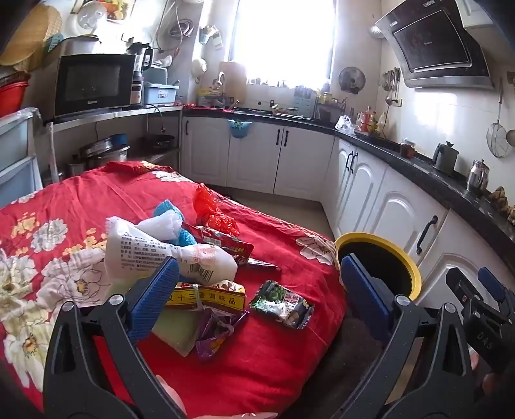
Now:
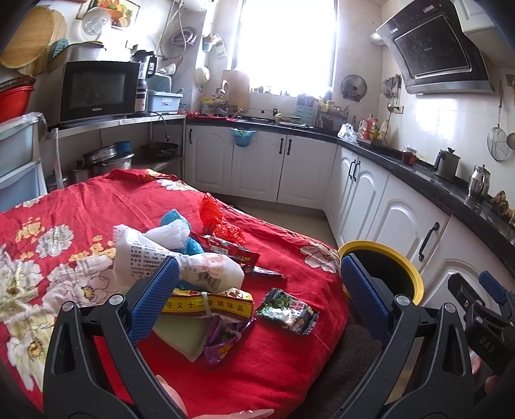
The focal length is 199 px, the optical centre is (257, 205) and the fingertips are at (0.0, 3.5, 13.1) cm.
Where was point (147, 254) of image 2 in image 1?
[137, 245]
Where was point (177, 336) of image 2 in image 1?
[169, 330]
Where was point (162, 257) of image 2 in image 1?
[153, 248]
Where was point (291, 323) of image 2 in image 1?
[285, 317]
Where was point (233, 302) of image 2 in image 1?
[225, 294]
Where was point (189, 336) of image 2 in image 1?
[181, 330]
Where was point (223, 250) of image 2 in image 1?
[216, 241]
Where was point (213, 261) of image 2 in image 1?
[205, 252]
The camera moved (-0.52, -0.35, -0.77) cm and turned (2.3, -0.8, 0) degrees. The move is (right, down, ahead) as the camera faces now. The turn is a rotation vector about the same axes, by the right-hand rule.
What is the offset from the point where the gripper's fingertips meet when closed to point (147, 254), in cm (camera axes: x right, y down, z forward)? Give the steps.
Same point in image 1: (137, 245)
Lens distortion: too large to triangulate
Depth ≈ 18.9 cm
Right of the camera ≈ -12.1 cm
Down from the camera ≈ 5.4 cm
From the fingertips = (right, down, depth) − fingertips = (-12.1, 5.4, 18.9) − (0.0, 3.5, 13.1) = (-12.1, 1.9, 5.8) cm
Would the fingertips close on that exact spot? no
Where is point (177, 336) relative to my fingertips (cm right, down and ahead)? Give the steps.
Same point in image 1: (169, 330)
Lens distortion: too large to triangulate
Depth ≈ 16.3 cm
Right of the camera ≈ -8.4 cm
Down from the camera ≈ 13.7 cm
From the fingertips = (right, down, depth) − fingertips = (-8.4, 13.7, 16.3) − (0.0, 3.5, 13.1) = (-8.4, 10.2, 3.2) cm
Would the fingertips close on that exact spot? no
